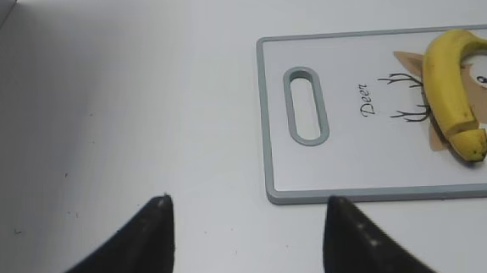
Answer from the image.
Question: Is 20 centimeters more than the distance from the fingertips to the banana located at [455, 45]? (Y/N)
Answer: N

